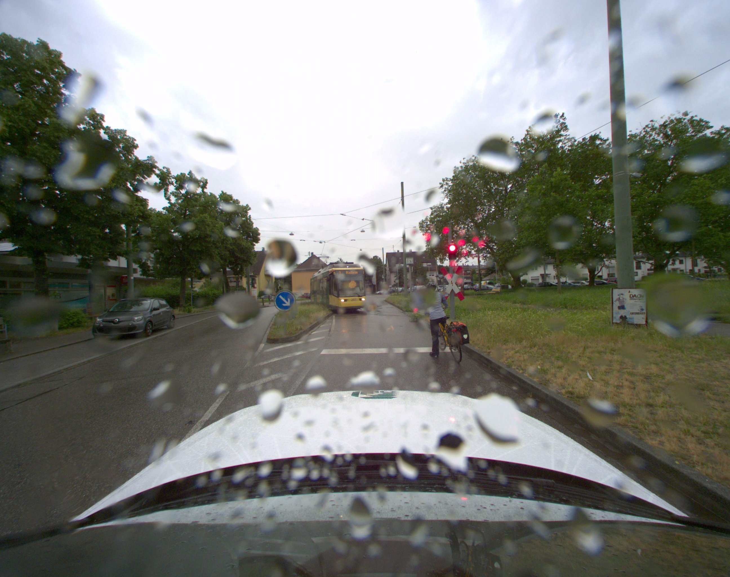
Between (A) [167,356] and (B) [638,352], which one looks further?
(A) [167,356]

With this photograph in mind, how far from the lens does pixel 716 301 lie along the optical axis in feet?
34.9

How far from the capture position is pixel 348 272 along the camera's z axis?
59.7 feet

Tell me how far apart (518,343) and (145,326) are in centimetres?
1305

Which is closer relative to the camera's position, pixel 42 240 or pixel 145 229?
pixel 42 240

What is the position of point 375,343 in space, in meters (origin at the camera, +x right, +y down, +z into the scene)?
(0.14, 1.52, 7.48)

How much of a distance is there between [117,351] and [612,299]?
46.2 feet

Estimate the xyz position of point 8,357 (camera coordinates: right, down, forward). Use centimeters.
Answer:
(-1017, 195, 769)

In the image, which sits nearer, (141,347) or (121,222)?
(141,347)

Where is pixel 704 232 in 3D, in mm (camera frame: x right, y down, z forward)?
(31567, -5072, 25792)

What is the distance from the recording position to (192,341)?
30.6 ft

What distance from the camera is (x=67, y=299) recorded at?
19281 millimetres

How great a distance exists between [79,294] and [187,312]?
23.0 feet

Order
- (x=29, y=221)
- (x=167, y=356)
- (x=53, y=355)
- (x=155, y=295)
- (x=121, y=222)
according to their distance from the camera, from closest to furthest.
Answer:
(x=167, y=356), (x=53, y=355), (x=29, y=221), (x=121, y=222), (x=155, y=295)

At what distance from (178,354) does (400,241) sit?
23073mm

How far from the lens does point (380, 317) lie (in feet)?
45.4

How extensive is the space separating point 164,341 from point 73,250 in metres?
8.98

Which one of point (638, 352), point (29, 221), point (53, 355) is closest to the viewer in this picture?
point (638, 352)

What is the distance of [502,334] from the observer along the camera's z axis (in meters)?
6.77

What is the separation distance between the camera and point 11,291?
16686mm

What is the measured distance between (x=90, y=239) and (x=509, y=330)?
1843 centimetres

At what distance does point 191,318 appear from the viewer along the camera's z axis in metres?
18.3

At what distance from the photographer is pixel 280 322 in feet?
37.5
